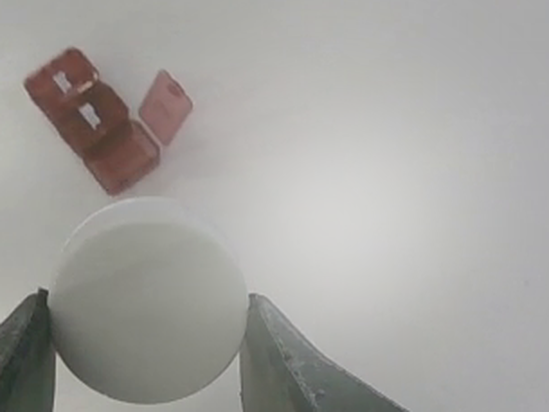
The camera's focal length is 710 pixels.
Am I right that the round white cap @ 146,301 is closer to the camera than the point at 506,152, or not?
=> Yes
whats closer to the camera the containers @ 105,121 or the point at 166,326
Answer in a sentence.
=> It looks like the point at 166,326 is nearer.
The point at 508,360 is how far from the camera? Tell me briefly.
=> 40.4 centimetres from the camera.
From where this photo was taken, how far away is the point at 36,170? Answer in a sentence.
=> The depth is 40.2 centimetres.
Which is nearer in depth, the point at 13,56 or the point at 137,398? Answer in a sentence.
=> That's the point at 137,398.
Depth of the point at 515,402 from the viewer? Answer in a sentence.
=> It's about 39.9 centimetres away.
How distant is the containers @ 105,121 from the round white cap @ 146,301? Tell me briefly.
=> Straight line: 27.9 centimetres.
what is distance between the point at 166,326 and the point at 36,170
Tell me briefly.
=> Around 29.9 centimetres.
